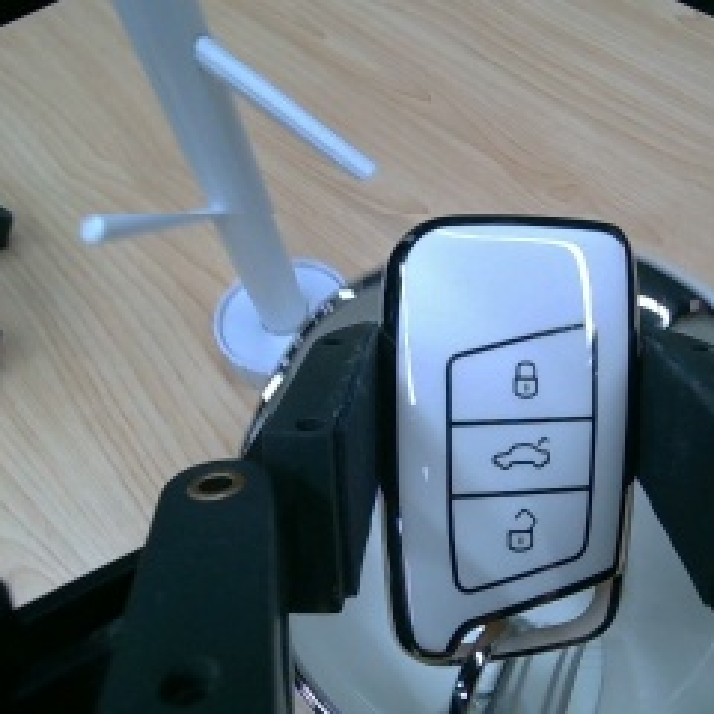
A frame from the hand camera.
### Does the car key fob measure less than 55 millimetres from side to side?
yes

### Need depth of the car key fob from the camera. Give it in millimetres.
98 millimetres

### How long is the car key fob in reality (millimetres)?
68 millimetres

